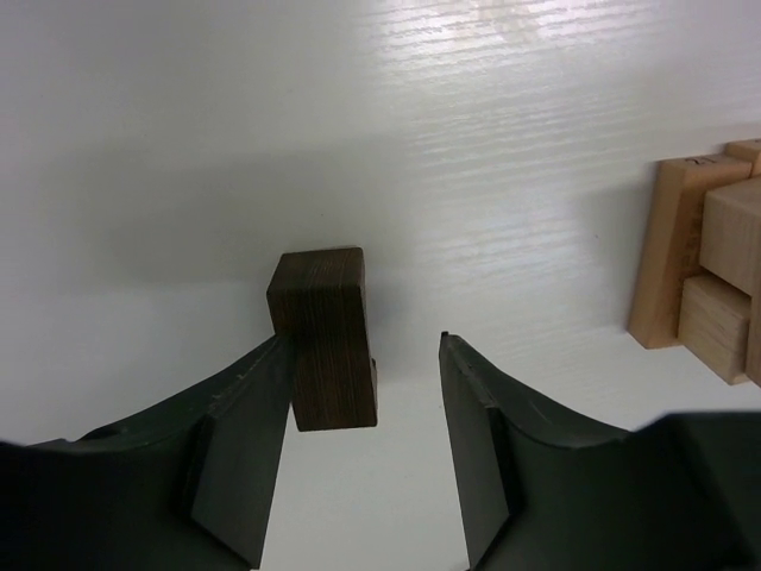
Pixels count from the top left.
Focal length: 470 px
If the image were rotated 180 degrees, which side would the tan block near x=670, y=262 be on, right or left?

left

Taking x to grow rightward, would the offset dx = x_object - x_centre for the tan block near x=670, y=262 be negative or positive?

positive

